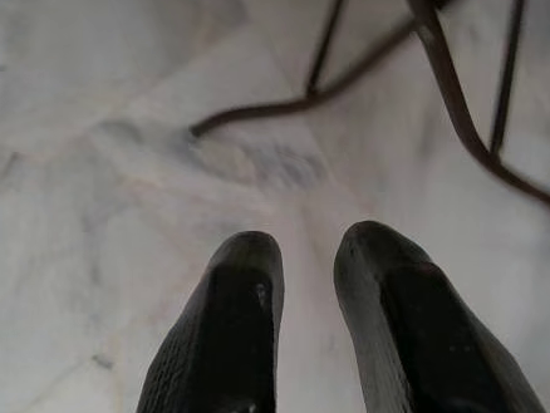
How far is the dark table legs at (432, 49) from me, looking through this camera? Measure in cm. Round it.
46 centimeters
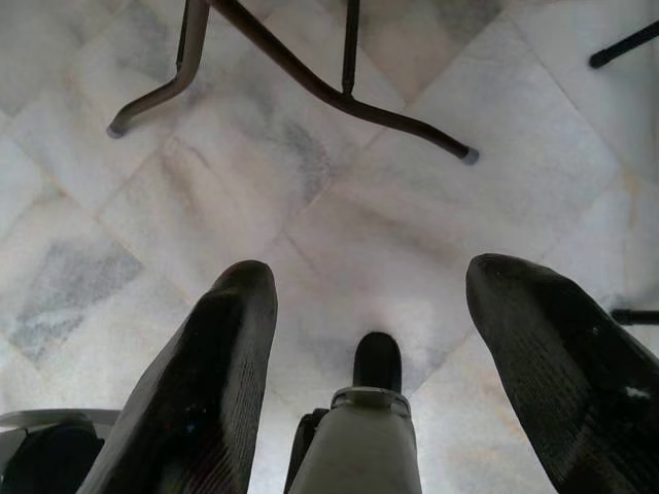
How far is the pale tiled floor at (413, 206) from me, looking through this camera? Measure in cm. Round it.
65 centimeters
